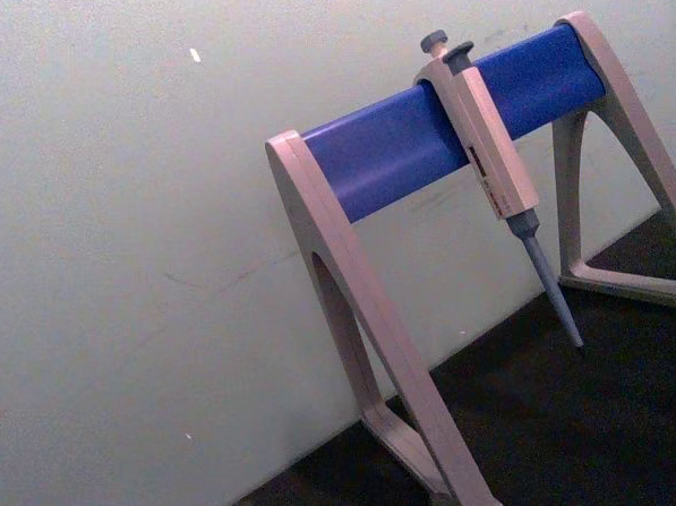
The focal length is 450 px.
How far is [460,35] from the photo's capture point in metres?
0.417

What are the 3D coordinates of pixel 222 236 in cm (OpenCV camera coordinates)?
(-9.8, -1.5, 37.7)

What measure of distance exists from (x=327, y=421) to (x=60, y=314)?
25.8cm

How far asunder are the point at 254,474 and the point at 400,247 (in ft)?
0.846

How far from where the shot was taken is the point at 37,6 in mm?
294

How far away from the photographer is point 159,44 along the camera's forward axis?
1.066 feet

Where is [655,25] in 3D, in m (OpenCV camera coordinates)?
(0.345, -0.248, 0.478)

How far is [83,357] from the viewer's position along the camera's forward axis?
0.356 metres

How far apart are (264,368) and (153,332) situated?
0.103m

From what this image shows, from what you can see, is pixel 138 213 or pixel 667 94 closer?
pixel 138 213

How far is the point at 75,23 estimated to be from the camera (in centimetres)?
30.3

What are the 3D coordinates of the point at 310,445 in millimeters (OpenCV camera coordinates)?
(-27, 189, 442)

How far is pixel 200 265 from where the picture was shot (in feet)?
1.226

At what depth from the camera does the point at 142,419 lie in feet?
1.258

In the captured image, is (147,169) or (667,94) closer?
(147,169)

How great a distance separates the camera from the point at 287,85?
371mm

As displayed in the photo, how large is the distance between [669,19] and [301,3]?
419 mm

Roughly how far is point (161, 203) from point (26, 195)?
0.092m

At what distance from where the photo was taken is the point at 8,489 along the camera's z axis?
35.7cm

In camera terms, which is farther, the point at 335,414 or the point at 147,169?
the point at 335,414

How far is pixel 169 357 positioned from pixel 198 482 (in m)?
0.127
